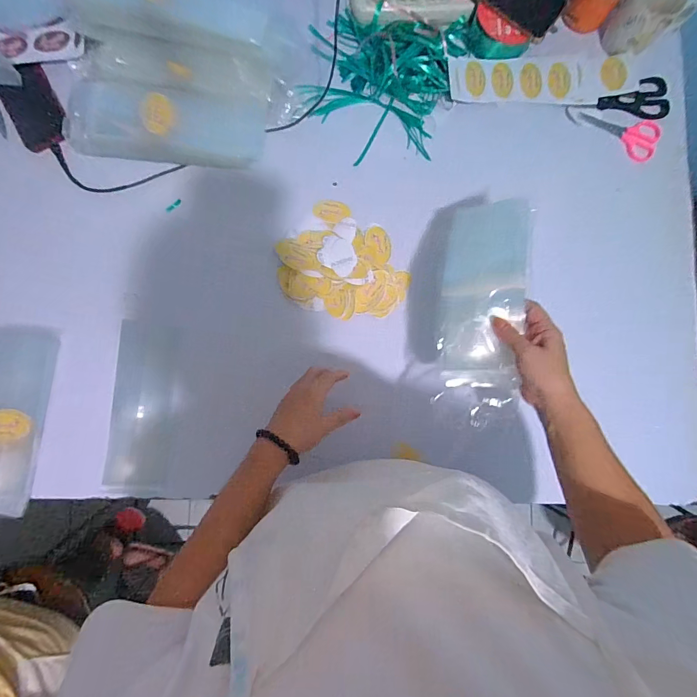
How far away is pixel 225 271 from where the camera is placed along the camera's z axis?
60.9 centimetres

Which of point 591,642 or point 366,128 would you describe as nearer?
point 591,642

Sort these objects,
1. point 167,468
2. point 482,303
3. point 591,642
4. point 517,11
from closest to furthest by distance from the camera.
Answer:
1. point 591,642
2. point 482,303
3. point 167,468
4. point 517,11

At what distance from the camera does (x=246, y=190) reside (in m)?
0.617

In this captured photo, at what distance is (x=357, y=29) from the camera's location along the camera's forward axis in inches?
25.92

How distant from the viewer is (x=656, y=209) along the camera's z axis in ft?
2.186

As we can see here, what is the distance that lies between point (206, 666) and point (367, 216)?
61.0 cm

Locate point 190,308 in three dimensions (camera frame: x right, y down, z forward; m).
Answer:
(-0.257, -0.065, 0.605)

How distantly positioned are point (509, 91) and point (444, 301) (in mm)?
454

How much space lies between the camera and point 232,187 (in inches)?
24.34

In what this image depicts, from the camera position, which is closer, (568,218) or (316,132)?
(316,132)

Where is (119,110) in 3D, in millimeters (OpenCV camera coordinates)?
(-366, -380, 595)

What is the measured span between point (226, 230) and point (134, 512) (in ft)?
3.277

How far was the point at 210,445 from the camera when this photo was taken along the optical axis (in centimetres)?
58.5

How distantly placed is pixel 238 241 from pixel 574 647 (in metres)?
0.609

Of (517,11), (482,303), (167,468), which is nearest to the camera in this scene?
(482,303)

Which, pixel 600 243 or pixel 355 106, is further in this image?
pixel 600 243

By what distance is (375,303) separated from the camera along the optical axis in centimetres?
61.3

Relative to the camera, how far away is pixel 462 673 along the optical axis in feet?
0.610

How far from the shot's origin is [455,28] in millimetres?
653

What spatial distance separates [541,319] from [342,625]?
0.392 m

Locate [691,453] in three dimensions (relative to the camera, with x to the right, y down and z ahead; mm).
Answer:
(590, 181, 640)
